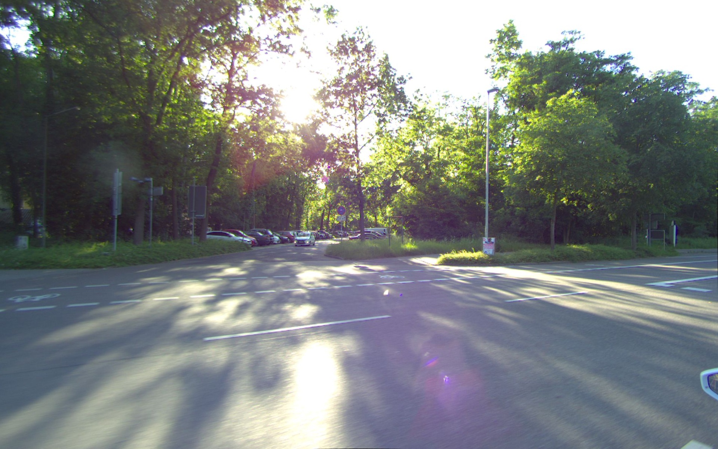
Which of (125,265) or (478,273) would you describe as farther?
(125,265)

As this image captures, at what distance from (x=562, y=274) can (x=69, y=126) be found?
2740 cm

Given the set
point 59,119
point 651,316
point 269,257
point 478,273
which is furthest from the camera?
point 59,119

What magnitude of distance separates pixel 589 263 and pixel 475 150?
2667cm

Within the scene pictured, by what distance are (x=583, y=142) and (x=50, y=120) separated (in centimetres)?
3057

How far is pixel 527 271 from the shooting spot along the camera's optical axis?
12.9 m

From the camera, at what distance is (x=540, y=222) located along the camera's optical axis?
32336 millimetres

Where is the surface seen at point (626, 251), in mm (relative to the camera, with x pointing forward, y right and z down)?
(23758, 17087, 1495)

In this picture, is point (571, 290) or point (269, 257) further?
point (269, 257)

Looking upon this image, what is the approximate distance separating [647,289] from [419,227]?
25.1 meters

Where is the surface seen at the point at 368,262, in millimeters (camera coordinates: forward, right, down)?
(17164, 296, 1573)

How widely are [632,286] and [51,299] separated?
534 inches

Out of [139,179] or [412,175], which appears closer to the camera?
[139,179]

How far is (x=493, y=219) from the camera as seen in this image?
32.8m

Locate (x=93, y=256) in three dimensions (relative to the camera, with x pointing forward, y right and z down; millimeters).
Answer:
(15228, -11084, 1149)

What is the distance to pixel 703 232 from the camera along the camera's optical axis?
5434 cm

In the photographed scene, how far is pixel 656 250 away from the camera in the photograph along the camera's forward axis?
26.6 metres

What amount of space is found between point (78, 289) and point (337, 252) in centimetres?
1470

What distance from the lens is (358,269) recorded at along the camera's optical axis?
13655mm

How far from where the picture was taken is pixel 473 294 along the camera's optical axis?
8.10 meters

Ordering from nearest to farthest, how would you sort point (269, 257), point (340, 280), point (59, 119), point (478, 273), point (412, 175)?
point (340, 280)
point (478, 273)
point (269, 257)
point (59, 119)
point (412, 175)

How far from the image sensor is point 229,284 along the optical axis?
9.40 meters

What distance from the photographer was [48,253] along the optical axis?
14.1 m
